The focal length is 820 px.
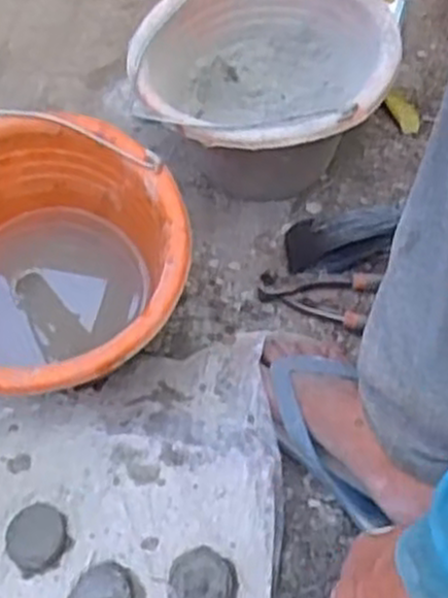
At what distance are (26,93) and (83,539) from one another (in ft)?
1.793

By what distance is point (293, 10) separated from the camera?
2.848ft

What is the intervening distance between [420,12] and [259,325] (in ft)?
1.624

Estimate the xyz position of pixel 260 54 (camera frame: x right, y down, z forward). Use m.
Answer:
(0.041, -0.275, 0.900)

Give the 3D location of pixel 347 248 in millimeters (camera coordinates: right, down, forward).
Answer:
(122, -51, 814)

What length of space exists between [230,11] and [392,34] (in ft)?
0.598

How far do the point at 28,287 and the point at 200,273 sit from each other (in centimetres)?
17.1

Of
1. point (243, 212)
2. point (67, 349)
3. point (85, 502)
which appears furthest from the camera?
point (243, 212)

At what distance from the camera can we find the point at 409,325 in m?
0.609

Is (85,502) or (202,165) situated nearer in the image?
(85,502)

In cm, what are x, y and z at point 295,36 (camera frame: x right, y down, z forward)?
(7.9, -29.2, 88.9)

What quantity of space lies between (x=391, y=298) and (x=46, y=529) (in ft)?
1.026

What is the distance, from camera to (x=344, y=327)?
0.800 meters

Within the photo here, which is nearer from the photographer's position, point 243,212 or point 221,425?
point 221,425

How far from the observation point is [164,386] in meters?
0.779

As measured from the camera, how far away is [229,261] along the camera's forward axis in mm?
849

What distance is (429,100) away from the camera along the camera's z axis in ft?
3.060

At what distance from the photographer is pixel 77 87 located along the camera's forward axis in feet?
3.218

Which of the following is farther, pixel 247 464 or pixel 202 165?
pixel 202 165

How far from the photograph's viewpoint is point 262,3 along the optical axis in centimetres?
85.9

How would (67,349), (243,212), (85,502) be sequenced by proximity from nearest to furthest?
(85,502) < (67,349) < (243,212)

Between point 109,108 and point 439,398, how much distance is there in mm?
534

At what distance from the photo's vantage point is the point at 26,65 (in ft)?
3.268
